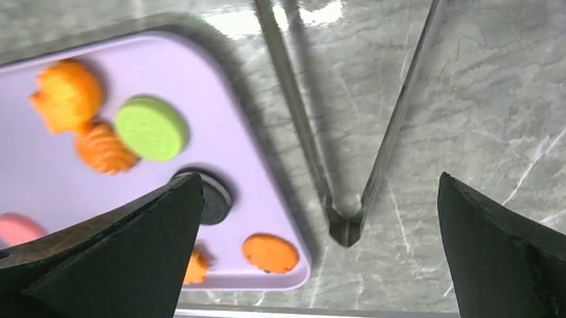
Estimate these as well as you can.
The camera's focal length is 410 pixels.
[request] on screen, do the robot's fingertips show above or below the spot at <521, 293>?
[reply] above
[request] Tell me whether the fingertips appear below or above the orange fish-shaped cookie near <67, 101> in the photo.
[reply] below
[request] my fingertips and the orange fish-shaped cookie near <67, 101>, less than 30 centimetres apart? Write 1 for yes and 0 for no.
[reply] 1
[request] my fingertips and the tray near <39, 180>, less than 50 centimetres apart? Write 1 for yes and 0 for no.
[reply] 1
